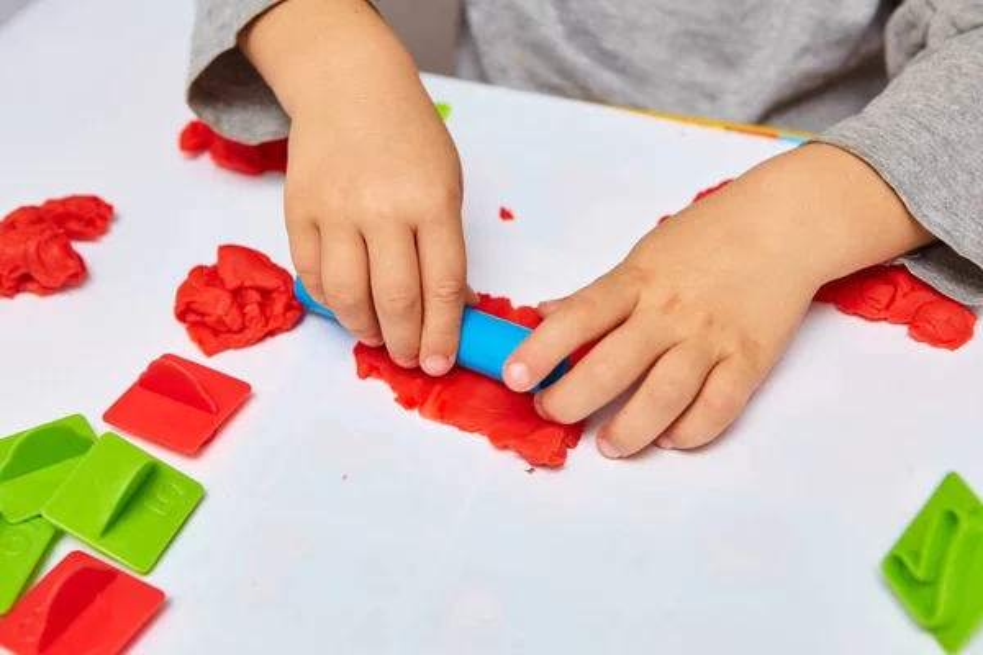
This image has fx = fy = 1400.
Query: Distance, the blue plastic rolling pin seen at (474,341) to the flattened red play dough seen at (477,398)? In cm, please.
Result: 2.6 cm
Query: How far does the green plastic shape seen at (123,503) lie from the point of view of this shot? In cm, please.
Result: 53.8 cm
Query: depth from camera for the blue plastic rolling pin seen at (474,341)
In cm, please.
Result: 57.8 cm
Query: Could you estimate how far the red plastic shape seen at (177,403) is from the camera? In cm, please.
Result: 57.3 cm
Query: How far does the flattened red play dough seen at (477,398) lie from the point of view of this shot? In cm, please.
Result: 58.7 cm
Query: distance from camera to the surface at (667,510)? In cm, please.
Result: 54.7 cm
